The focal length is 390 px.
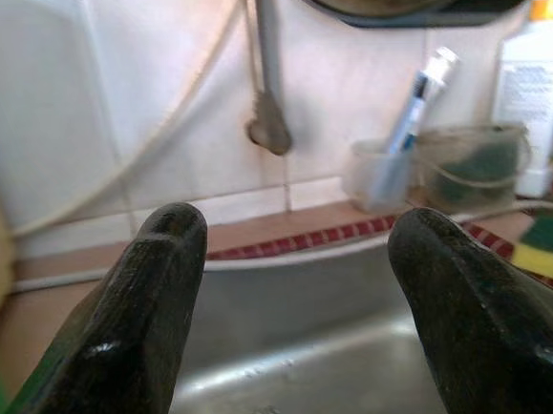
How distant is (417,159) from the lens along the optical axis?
45.1 centimetres

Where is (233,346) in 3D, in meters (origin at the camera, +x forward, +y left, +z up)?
(0.435, 0.049, -0.158)

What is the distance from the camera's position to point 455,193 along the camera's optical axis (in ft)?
1.42

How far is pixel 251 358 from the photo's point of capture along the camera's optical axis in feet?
1.46

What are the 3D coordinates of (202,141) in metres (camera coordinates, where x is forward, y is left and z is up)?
(0.435, 0.085, 0.075)

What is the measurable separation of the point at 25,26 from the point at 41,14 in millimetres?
19

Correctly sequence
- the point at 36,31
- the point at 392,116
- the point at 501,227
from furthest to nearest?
the point at 392,116
the point at 501,227
the point at 36,31

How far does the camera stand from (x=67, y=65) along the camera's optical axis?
1.216 feet

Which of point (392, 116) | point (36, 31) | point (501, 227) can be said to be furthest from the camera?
point (392, 116)

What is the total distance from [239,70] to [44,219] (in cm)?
26.7

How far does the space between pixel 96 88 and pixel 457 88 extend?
17.51 inches

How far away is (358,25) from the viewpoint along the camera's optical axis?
0.43 m

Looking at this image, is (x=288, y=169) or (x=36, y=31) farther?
(x=288, y=169)

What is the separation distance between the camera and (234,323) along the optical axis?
0.42 m

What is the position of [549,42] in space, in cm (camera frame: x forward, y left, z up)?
(42.2, -30.3, 18.3)

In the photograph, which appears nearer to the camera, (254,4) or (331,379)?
(254,4)

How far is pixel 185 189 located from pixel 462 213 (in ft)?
1.06

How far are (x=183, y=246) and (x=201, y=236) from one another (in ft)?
0.06

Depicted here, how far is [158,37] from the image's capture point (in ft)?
1.26

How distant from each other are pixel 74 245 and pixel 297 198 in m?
0.27

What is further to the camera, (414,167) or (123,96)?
(414,167)

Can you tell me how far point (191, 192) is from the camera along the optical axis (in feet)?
1.49

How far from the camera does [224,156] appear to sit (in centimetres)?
45.0
